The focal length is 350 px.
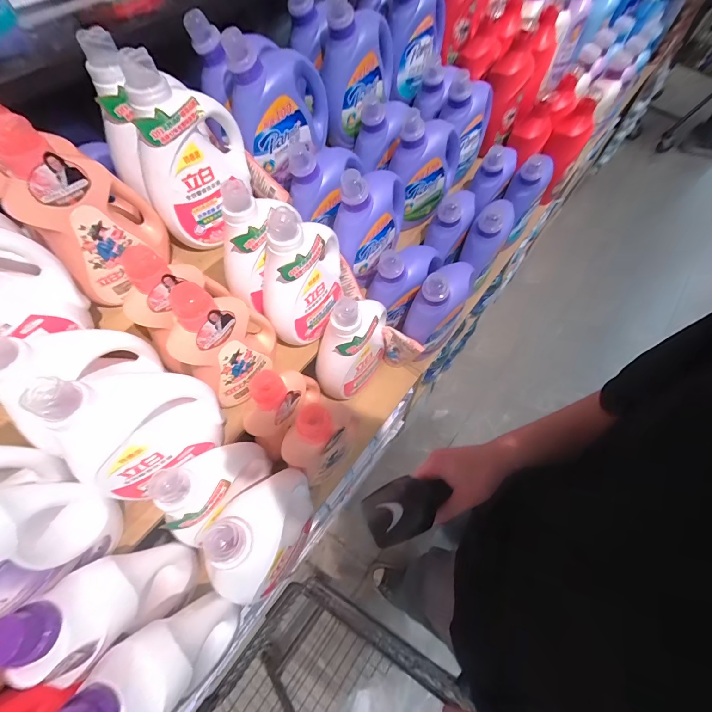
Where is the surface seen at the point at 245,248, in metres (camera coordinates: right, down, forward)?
(-0.210, -0.203, 0.668)

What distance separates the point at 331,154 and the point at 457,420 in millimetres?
1279

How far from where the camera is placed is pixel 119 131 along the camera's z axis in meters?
0.628

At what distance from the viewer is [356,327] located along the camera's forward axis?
26.14 inches

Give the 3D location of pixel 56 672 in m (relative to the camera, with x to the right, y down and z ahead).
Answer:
(-0.375, 0.397, 0.442)

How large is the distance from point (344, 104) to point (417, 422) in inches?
50.04

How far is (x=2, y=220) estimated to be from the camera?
0.545 metres

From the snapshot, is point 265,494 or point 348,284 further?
point 348,284

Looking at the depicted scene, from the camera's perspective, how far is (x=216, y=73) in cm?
72.0

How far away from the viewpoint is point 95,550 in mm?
573

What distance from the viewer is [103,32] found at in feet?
1.828

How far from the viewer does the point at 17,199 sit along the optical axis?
0.497 m

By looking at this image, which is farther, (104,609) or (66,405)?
(104,609)

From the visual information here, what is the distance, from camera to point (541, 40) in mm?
1294

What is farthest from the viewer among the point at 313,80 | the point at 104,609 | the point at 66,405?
the point at 313,80

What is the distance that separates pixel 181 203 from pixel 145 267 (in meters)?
0.176

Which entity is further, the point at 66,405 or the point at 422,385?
the point at 422,385

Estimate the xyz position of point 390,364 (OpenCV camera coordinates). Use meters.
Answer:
(0.092, 0.023, 0.943)

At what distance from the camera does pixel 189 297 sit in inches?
20.43

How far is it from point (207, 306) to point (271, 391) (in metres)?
0.171

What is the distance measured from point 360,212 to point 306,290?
8.17 inches

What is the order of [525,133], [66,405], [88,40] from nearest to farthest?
[66,405] < [88,40] < [525,133]

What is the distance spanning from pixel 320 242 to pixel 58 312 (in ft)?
1.422
